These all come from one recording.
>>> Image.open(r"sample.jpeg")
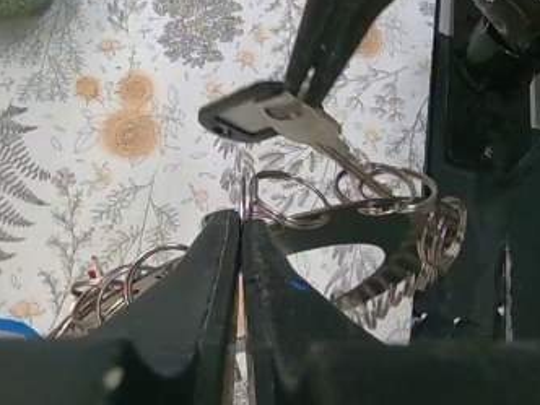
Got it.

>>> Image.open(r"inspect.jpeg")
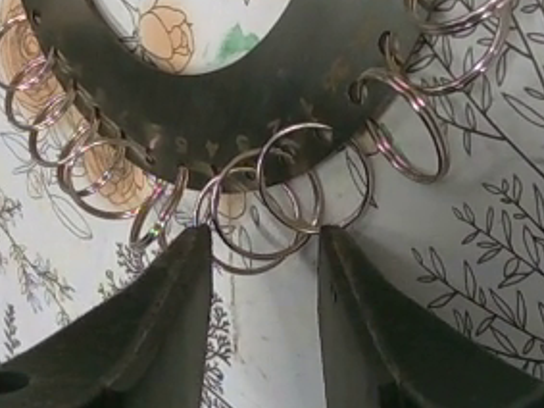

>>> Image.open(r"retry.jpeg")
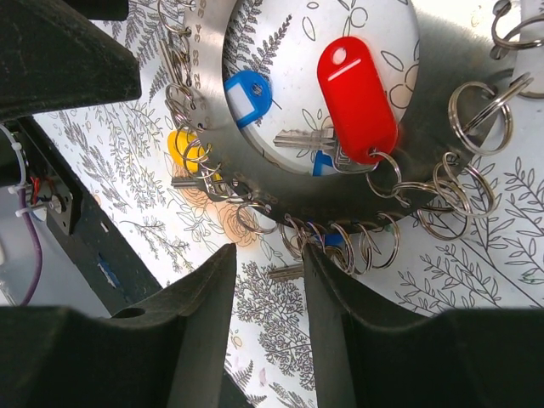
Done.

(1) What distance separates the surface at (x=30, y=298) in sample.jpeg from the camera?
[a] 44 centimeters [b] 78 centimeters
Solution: [a]
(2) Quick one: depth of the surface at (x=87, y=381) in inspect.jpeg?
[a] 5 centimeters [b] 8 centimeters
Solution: [b]
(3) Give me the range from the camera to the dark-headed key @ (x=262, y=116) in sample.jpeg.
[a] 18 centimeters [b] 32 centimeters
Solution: [a]
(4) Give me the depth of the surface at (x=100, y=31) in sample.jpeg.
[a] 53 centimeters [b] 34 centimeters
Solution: [a]
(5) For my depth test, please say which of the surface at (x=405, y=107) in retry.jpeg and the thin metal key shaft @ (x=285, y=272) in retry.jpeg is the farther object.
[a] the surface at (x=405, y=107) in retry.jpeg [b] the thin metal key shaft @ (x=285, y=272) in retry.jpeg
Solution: [b]
